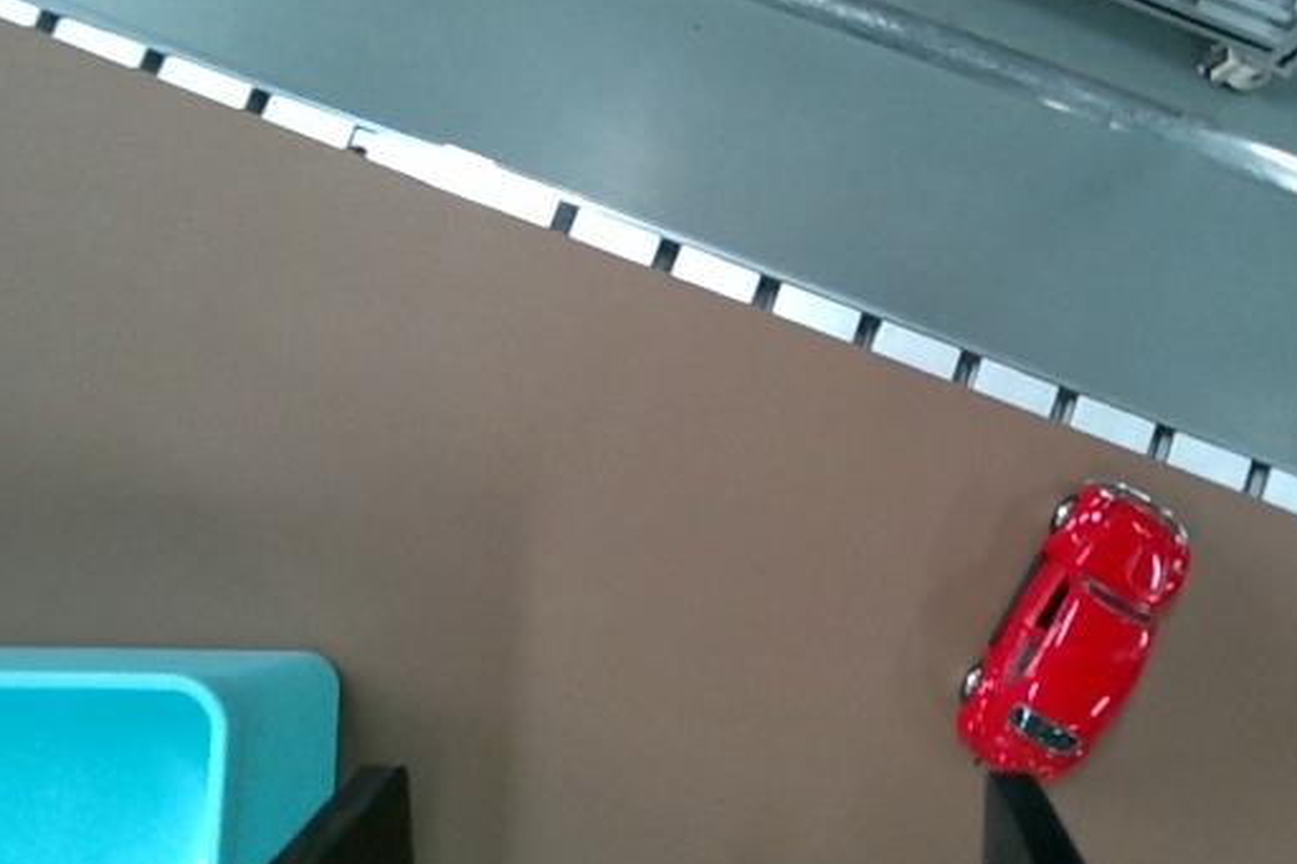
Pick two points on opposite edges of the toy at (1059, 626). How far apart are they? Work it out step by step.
Actual span ≈ 4.8 cm
Endpoints: (1013, 601), (1142, 671)
Span in pixels = √((1142 - 1013)² + (671 - 601)²) = 147 px
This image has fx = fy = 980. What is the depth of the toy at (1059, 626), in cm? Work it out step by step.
Distance from the camera = focal length · actual span / span in pixels = 980 · 4.8 / 147 = 32.0 cm
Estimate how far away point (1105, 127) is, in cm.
114.8
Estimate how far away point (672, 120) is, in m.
1.120
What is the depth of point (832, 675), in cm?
35.2
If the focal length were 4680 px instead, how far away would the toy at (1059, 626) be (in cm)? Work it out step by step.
Distance from the camera = focal length · actual span / span in pixels = 4680 · 4.8 / 147 = 152.8 cm
